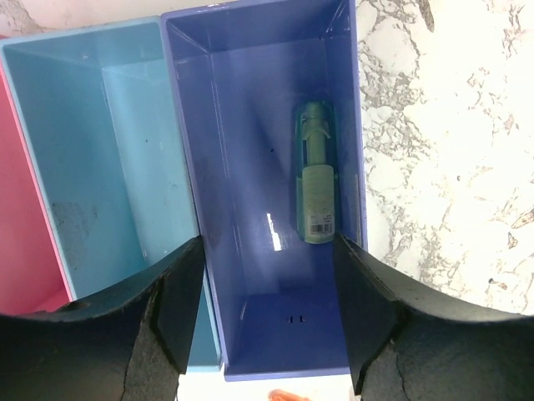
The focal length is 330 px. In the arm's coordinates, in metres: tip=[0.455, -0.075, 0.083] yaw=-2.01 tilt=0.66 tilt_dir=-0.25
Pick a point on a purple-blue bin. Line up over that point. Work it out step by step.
Purple-blue bin: at (249, 60)
Going straight down, the gripper lands at: (284, 207)
Offset right in the picture ≈ -0.021 m
Offset up in the picture ≈ 0.090 m
Picture right, in the arm's axes = (cos(yaw), sin(yaw)) = (cos(-2.01), sin(-2.01)) = (-0.425, -0.905)
Picture up, in the arm's axes = (-sin(yaw), cos(yaw)) = (0.905, -0.425)
Move = offset right × picture right + offset up × picture up = -0.021 × (-0.425, -0.905) + 0.090 × (0.905, -0.425) = (0.090, -0.019) m
Goal = tip + move = (0.455, -0.075) + (0.090, -0.019) = (0.545, -0.094) m
Distance to move = √(0.090² + (-0.019)²) = 0.092 m
Already lined up (within 0.02 m)? 0.092 ≥ 0.02, so no
